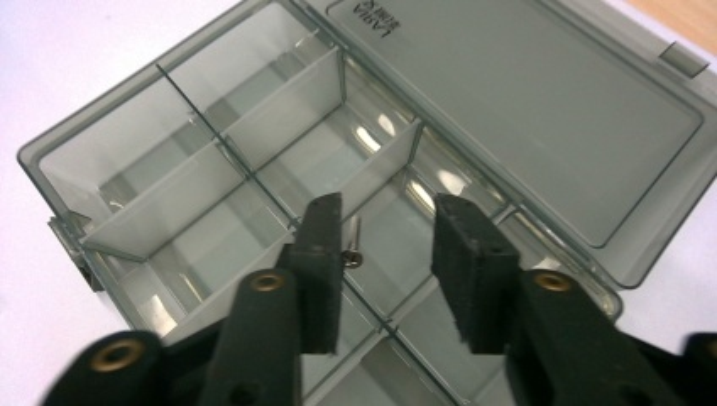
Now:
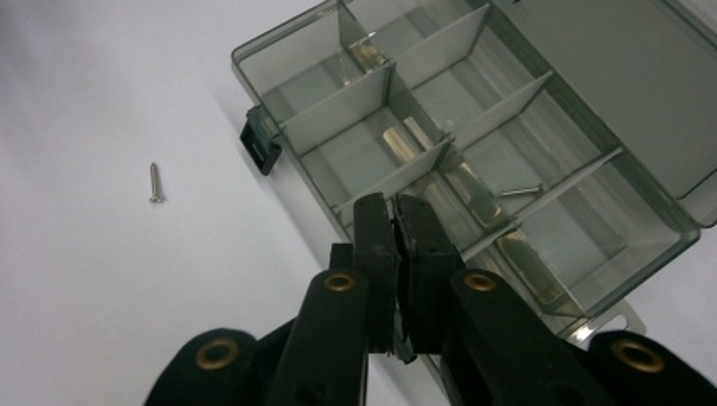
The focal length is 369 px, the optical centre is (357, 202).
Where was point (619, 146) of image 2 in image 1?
[511, 202]
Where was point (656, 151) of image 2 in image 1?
[571, 186]
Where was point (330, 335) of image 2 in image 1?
on the gripper
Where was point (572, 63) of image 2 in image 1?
[460, 95]
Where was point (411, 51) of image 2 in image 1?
[247, 117]
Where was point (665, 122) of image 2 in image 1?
[576, 150]
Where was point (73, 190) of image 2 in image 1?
out of view
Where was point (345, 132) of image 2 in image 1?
[205, 217]
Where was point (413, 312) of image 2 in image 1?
on the gripper
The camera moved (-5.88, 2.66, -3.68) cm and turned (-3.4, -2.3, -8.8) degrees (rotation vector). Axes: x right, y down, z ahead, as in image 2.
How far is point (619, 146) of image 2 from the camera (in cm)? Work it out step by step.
Match in image 1: (511, 202)
Lens distortion: small
Without the rotation = (511, 202) rotated by (3.4, 2.3, 8.8) degrees = (528, 205)
Shift in x = 528 - 619 = -91 px
Pixels from centre = 528 - 357 = 171 px
Depth = (focal length × move right - pixels from centre × move ahead) / shift = (369 × (-5.88) - 171 × (-3.68)) / (-91) = (-2169.72 - (-629.28)) / (-91) = -1540.44 / (-91) = 16.9 cm
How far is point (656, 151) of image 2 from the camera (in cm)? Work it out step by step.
Match in image 1: (571, 186)
Lens distortion: small
Without the rotation = (571, 186) rotated by (3.4, 2.3, 8.8) degrees = (593, 198)
Shift in x = 593 - 656 = -63 px
Pixels from centre = 593 - 357 = 236 px
Depth = (focal length × move right - pixels from centre × move ahead) / shift = (369 × (-5.88) - 236 × (-3.68)) / (-63) = (-2169.72 - (-868.48)) / (-63) = -1301.24 / (-63) = 20.7 cm
